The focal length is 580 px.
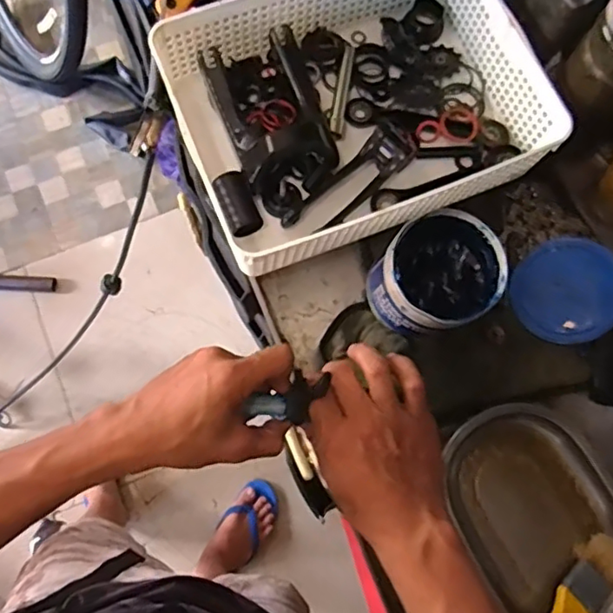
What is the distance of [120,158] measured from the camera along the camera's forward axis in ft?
4.951

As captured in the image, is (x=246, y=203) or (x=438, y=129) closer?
(x=246, y=203)

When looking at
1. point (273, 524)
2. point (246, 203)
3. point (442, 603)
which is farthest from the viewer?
point (273, 524)

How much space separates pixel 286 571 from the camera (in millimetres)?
1327

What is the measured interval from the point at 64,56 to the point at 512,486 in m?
1.312

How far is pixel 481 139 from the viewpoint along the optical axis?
590 mm

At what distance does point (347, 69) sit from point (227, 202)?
194 millimetres

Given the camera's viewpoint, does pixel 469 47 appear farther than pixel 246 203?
Yes

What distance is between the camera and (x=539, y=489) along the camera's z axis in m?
0.563

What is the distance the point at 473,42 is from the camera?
612 millimetres

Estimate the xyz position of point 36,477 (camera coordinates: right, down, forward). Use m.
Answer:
(-0.178, 0.113, 0.379)

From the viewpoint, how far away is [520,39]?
552 millimetres

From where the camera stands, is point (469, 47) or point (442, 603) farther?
point (469, 47)

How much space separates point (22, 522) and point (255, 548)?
1002mm

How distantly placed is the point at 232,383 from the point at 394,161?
289 mm

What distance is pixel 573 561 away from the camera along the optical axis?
544mm

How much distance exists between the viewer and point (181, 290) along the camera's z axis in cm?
146.9

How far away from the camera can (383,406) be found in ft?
1.400

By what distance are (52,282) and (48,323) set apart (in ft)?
0.332

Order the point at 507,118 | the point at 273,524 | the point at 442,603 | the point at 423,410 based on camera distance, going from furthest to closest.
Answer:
1. the point at 273,524
2. the point at 507,118
3. the point at 423,410
4. the point at 442,603

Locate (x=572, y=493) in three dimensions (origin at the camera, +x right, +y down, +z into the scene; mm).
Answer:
(250, 176, 561)

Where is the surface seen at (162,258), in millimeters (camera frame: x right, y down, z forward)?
(-360, -121, 1446)

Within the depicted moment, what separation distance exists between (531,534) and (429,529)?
21.2 cm
